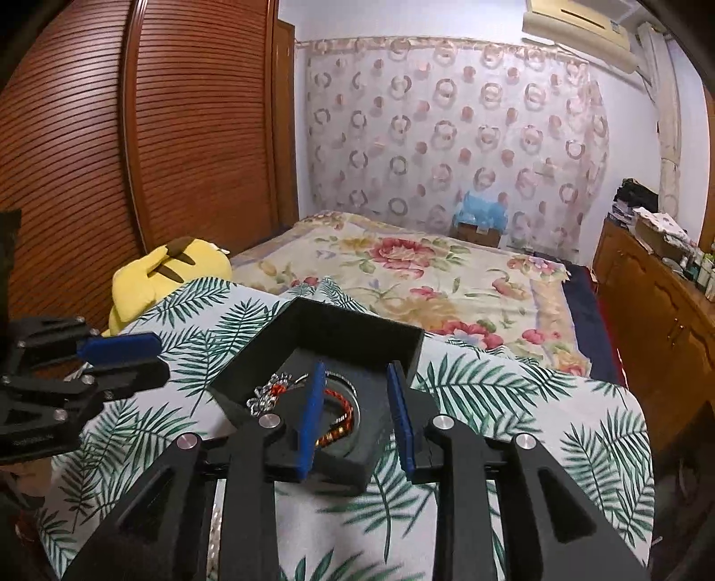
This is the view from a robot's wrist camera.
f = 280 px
Please tell me whether the spot at pixel (506, 368) or the spot at pixel (354, 88) is farther from the camera.
the spot at pixel (354, 88)
How far is the spot at pixel (497, 208) from where the picture was taken?
166 cm
Need depth of the spot at pixel (454, 137) from the camera.
156 cm
Could you estimate how far the spot at pixel (149, 453) is from the camera?
16 cm
Tell me how far into the scene the spot at pixel (454, 197) sits, measured from the camera.
179 cm
